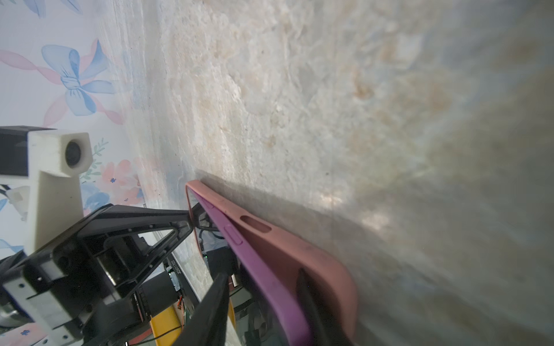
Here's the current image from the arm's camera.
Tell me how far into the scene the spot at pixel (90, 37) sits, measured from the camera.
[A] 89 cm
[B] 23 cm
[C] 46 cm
C
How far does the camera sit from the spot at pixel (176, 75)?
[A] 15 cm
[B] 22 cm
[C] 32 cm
A
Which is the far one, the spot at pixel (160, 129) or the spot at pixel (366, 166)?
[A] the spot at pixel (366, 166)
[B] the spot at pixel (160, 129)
B
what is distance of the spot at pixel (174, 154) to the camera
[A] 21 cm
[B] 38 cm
A
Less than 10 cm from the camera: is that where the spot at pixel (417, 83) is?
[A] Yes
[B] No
A
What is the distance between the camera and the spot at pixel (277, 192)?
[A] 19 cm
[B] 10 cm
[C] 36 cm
B
